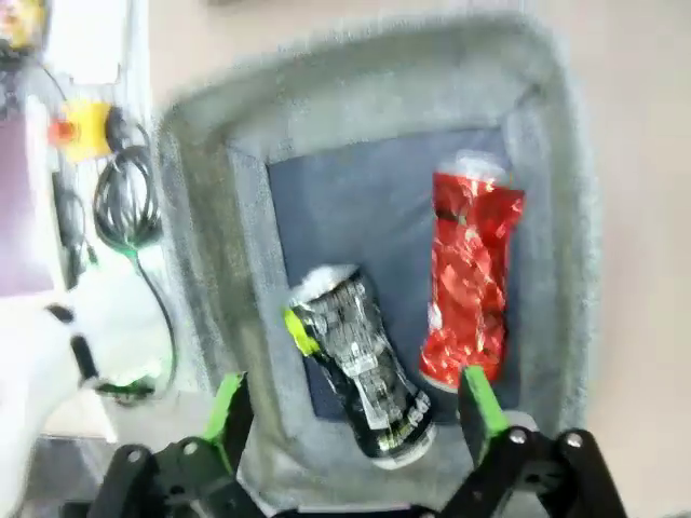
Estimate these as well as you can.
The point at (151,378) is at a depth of 545 mm.
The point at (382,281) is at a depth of 260 mm.
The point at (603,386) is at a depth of 230 mm.
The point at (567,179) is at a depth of 169 mm.
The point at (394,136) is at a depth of 234 mm.
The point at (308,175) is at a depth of 259 mm.
